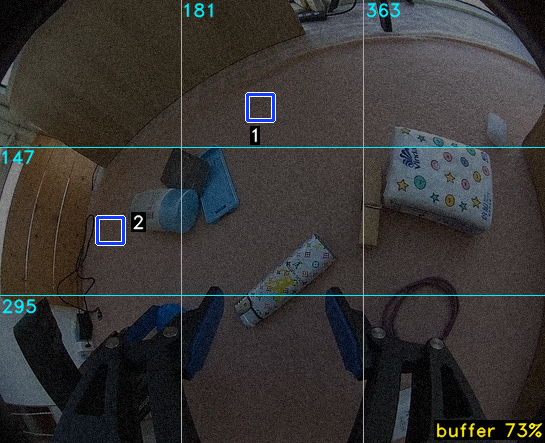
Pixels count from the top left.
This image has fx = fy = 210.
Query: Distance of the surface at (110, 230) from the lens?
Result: It's roughly 29.9 cm from the lens.
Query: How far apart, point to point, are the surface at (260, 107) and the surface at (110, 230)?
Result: About 33.0 cm, straight-line.
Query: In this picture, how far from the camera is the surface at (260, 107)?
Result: It's about 18.7 cm away.
